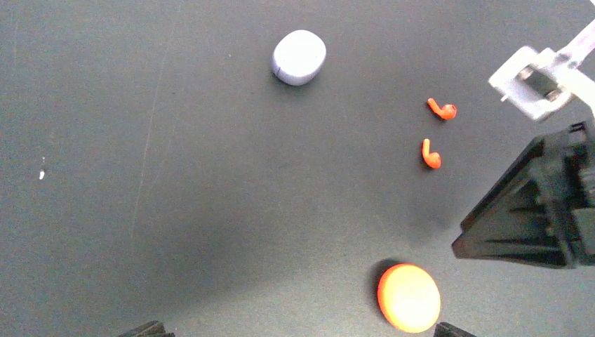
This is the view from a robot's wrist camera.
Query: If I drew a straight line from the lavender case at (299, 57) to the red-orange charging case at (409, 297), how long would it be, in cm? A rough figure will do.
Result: 23 centimetres
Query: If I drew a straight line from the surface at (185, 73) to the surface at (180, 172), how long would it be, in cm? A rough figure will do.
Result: 10 centimetres
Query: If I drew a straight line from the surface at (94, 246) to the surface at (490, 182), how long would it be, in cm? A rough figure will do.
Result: 36 centimetres
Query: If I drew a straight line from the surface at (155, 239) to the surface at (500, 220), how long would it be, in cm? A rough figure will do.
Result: 24 centimetres
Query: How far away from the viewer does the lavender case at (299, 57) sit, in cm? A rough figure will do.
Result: 29 centimetres
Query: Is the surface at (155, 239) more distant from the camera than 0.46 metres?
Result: nope
